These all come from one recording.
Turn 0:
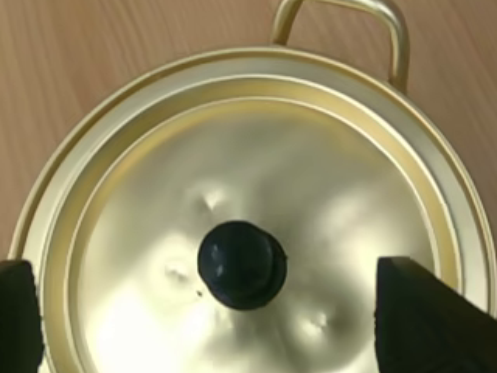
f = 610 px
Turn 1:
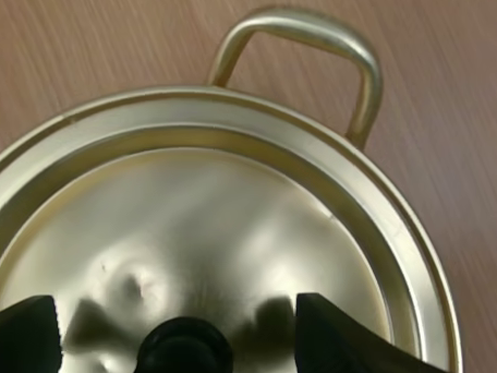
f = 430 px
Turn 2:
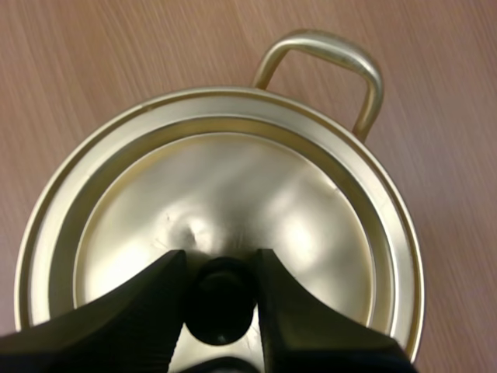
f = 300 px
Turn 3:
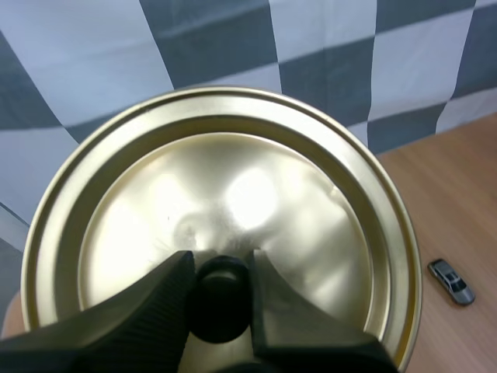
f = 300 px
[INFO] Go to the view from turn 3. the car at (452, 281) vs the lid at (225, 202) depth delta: 26.5 cm
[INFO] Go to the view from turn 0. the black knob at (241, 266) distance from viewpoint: 18.8 cm
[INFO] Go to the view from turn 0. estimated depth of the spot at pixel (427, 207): 21.6 cm
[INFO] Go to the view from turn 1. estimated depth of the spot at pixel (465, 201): 21.6 cm
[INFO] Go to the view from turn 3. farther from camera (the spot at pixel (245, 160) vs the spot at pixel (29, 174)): the spot at pixel (29, 174)
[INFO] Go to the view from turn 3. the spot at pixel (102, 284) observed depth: 14.5 cm
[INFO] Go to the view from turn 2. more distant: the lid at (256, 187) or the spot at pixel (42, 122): the spot at pixel (42, 122)
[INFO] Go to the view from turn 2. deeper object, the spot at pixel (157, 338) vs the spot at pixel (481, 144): the spot at pixel (481, 144)
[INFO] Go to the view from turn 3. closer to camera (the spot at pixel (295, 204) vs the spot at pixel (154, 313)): the spot at pixel (154, 313)
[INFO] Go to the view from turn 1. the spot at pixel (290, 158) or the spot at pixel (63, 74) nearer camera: the spot at pixel (290, 158)
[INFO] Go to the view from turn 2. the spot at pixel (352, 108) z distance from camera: 18.7 cm
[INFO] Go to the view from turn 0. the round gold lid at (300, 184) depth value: 22.3 cm
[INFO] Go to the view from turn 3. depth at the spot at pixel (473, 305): 40.7 cm
